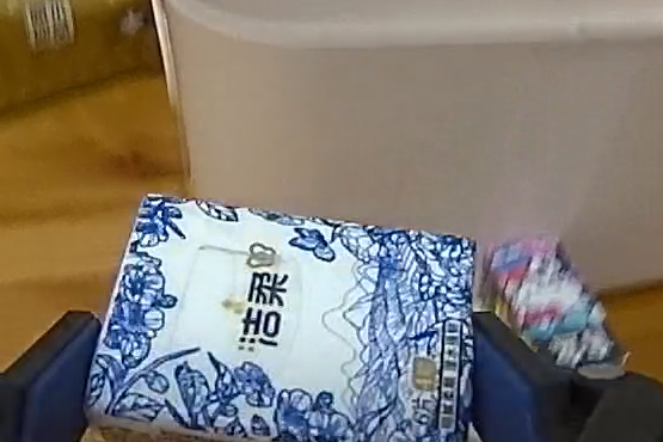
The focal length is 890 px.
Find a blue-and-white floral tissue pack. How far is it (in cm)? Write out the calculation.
Position in the image: (282, 329)
Edges: (104, 316), (471, 368)
Apparent size = √((471 − 104)² + (368 − 316)²) = 371 px
Physical size ≈ 6.0 cm
Distance from the camera = focal length × physical size ÷ apparent size = 890 × 6.0 ÷ 371 = 14.4 cm
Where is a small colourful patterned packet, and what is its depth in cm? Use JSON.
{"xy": [550, 299], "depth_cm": 24.1}
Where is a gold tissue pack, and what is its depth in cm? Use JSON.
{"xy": [13, 18], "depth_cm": 36.6}
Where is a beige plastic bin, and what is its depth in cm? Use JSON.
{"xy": [534, 43], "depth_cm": 21.3}
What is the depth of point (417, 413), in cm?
13.3
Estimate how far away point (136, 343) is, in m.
0.137
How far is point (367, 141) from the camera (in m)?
0.228
